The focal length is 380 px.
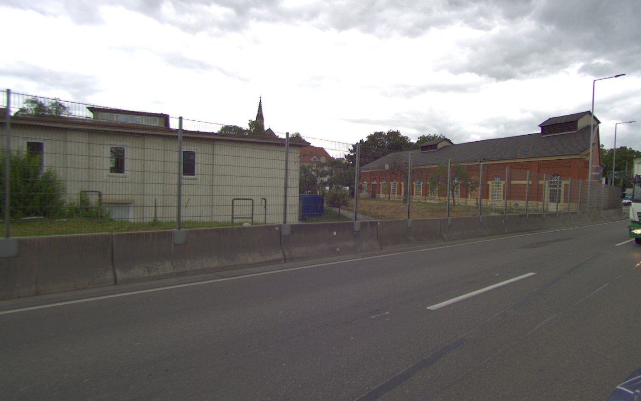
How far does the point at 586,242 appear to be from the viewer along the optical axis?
13294 mm

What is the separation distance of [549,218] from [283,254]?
18176mm

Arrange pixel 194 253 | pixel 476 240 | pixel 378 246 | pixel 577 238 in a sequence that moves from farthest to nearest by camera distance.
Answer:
pixel 577 238 → pixel 476 240 → pixel 378 246 → pixel 194 253

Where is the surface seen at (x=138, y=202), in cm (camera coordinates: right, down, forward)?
(-1008, 12, 2113)

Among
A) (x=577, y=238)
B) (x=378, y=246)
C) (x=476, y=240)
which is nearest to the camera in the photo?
(x=378, y=246)

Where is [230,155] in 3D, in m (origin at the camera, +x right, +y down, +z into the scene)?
(-5.39, -2.58, 22.71)

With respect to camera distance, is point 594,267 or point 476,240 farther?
point 476,240

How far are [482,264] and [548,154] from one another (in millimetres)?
32193

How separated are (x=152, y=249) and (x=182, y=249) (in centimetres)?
56

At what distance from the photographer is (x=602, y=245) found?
41.0ft

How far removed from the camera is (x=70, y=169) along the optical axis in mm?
19793

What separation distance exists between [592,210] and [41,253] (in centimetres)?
3200

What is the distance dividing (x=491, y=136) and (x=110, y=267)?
52.4 metres

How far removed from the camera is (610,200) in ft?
104

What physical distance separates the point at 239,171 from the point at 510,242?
50.6 feet

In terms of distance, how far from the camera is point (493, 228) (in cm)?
1610

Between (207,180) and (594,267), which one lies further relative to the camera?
(207,180)

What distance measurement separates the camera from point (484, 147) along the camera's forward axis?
46.9 m

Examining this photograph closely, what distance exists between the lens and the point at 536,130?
146 ft

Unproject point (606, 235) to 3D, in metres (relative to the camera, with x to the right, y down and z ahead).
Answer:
(12.05, 1.41, 16.07)

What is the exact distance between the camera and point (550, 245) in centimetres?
1245

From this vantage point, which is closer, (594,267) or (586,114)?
(594,267)

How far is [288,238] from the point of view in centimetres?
896
